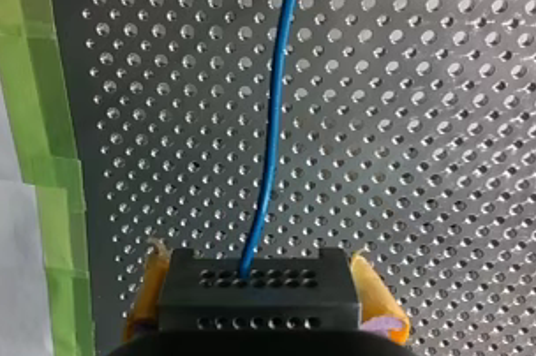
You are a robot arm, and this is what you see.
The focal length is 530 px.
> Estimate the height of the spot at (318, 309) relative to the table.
28.5 centimeters
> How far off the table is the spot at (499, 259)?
0.0 centimeters
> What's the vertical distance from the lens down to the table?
36.9 centimeters
